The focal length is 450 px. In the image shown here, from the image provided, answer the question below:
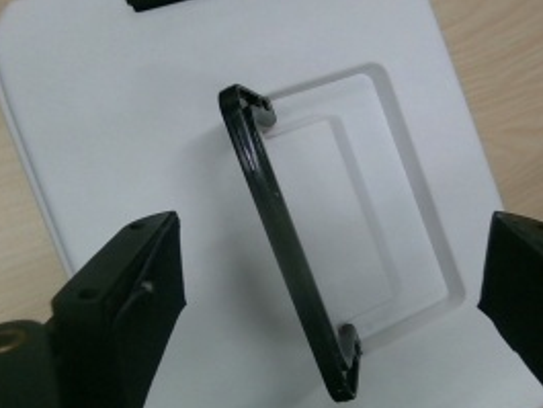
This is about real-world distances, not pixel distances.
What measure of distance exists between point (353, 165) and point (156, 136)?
0.258 feet

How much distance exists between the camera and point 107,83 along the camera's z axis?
16.3 cm

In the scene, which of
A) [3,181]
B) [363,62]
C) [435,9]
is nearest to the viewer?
[363,62]

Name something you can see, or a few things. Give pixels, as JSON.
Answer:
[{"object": "handle", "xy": [289, 242]}]

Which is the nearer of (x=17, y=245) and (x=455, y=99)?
(x=455, y=99)

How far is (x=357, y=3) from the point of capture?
7.24 inches

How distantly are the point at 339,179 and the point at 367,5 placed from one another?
74 millimetres

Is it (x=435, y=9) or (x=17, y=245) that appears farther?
(x=435, y=9)

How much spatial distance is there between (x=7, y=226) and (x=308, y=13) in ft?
0.741

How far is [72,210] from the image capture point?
6.29 inches

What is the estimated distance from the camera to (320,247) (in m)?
0.178

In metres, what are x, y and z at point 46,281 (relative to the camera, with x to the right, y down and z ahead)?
(-0.143, 0.050, 0.287)

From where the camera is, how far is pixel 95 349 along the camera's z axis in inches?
2.68

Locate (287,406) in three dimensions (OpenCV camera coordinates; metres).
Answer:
(0.006, 0.078, 0.169)

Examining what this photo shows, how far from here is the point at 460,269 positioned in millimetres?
189

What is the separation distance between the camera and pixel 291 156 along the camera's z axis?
17.7 centimetres

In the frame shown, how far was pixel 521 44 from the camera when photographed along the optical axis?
0.366m
